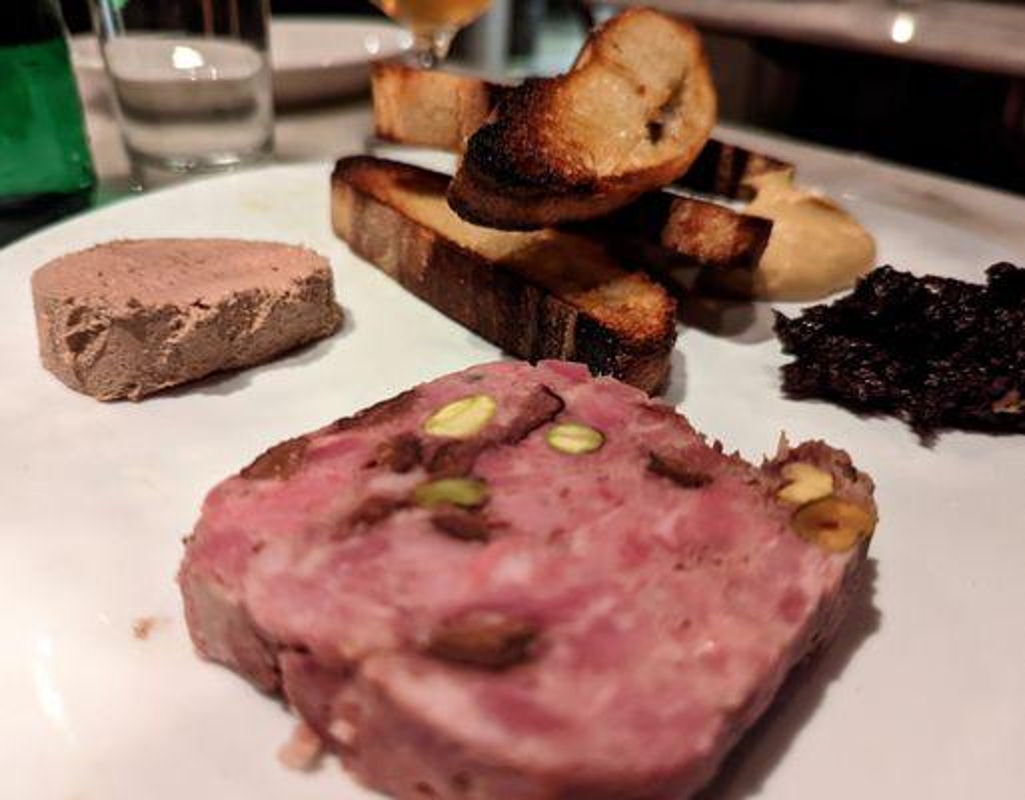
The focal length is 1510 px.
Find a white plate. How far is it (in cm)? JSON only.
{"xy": [302, 57], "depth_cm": 76.8}
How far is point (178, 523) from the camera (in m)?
0.406
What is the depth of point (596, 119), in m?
0.480
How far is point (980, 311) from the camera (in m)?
0.465
